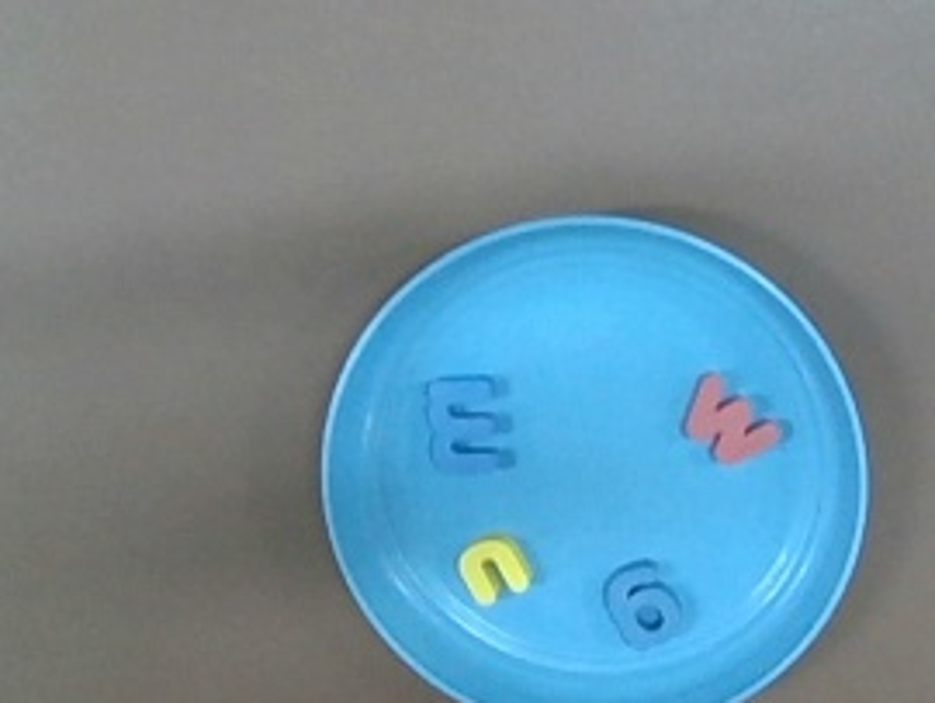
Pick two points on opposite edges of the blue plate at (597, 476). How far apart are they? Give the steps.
Real span ≈ 19.7 cm
Edges: (323, 477), (867, 477)
Span in pixels = 867 - 323 = 544 px
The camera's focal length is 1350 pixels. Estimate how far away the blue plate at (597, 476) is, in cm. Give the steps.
Distance = focal length · real span / span in pixels = 1350 · 19.7 / 544 = 48.9 cm
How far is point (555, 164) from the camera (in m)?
0.484
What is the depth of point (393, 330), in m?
0.482
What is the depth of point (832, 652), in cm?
51.6
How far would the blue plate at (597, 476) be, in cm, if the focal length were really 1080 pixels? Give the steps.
Distance = focal length · real span / span in pixels = 1080 · 19.7 / 544 = 39.1 cm
